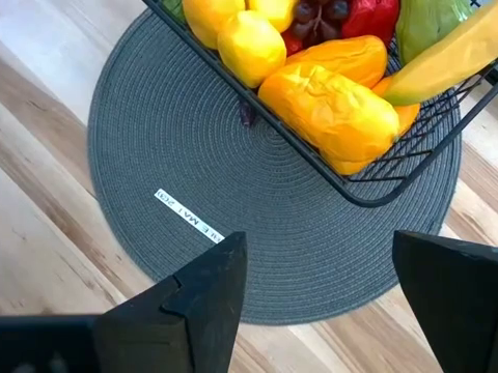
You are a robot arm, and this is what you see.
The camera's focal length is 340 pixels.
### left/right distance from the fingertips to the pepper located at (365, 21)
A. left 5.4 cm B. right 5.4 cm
B

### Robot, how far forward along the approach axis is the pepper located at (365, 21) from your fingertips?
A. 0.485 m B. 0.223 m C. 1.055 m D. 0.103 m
B

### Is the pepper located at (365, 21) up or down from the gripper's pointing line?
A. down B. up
B

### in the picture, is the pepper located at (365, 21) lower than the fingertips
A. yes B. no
B

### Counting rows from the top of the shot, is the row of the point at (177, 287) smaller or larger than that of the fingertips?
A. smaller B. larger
B

